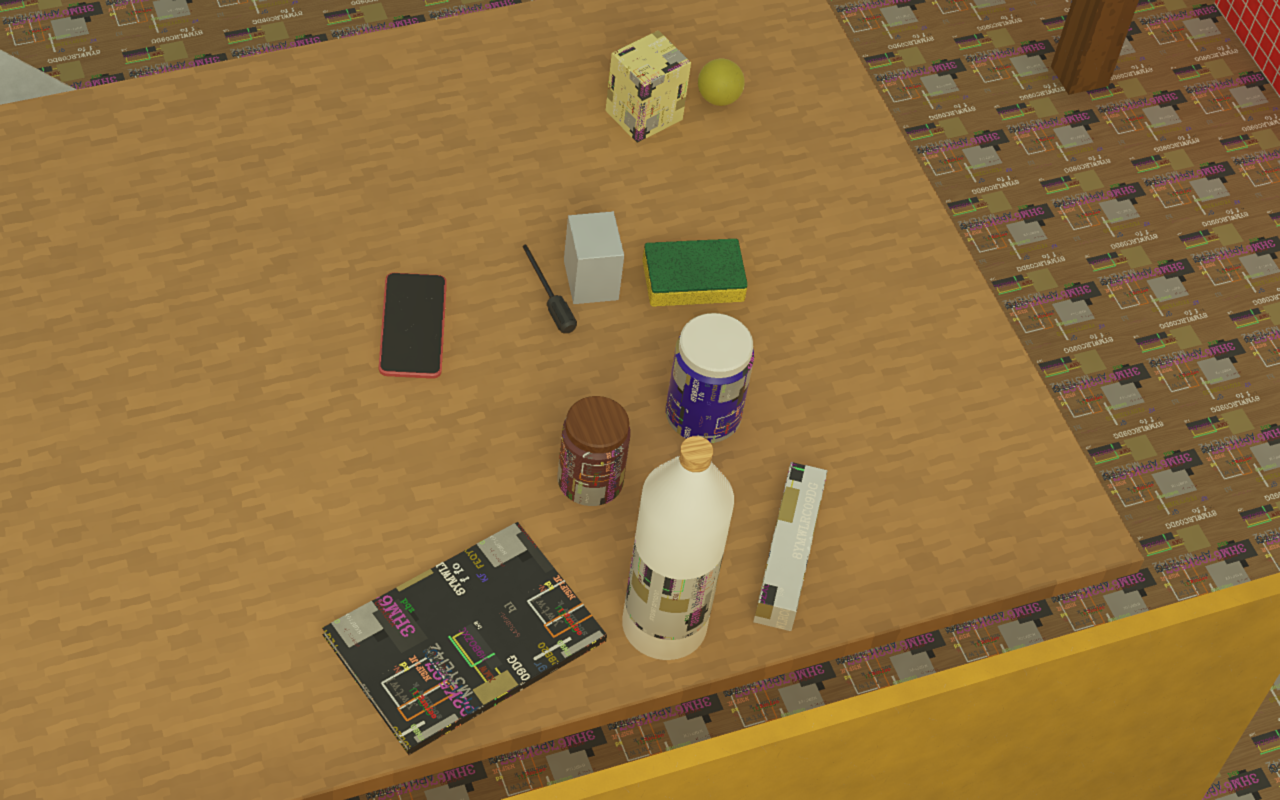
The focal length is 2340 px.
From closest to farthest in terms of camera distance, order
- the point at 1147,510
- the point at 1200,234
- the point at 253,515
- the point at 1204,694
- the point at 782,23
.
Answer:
the point at 1204,694
the point at 253,515
the point at 782,23
the point at 1147,510
the point at 1200,234

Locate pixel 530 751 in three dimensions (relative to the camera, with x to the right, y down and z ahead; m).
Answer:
(-0.156, 0.501, 3.338)

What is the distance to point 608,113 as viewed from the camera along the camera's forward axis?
9.277 feet

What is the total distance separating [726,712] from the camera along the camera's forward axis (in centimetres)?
340.3

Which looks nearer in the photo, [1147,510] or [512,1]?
[1147,510]

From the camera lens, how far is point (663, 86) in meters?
2.75

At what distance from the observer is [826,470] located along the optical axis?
249.4cm

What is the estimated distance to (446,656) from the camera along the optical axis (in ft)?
7.71

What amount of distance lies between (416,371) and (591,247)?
23.8 centimetres

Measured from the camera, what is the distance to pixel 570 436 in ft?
7.91

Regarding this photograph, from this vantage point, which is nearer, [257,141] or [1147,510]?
[257,141]

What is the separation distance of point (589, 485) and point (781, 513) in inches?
8.01

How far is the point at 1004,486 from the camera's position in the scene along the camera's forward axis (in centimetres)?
255.2

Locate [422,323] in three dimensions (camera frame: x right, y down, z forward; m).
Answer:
(-0.242, -0.085, 2.604)

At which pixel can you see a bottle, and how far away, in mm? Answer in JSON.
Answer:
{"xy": [677, 553], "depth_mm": 2226}

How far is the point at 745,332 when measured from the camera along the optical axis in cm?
247.7

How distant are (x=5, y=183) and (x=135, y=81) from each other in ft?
0.70

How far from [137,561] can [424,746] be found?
1.191ft
